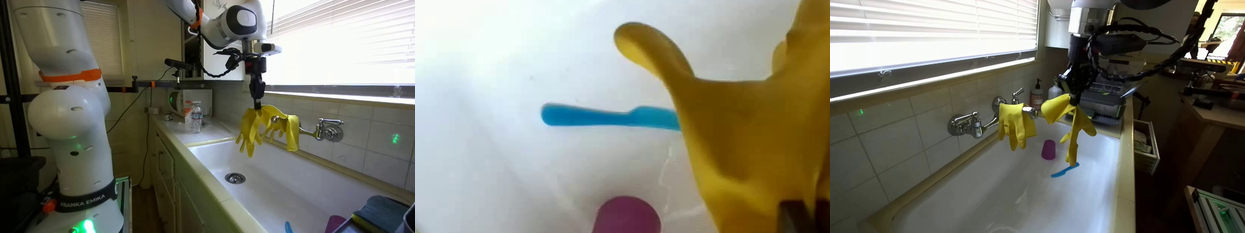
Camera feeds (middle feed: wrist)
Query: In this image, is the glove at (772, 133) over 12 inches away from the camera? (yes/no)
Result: No
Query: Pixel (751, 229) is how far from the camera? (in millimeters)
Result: It's roughly 166 millimeters from the lens.
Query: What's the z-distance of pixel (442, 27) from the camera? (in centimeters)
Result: 58.6 centimeters.
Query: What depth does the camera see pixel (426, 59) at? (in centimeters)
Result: About 57.6 centimeters from the camera.
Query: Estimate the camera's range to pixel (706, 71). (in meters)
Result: About 0.577 meters from the camera.
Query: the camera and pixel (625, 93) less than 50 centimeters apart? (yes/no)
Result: No
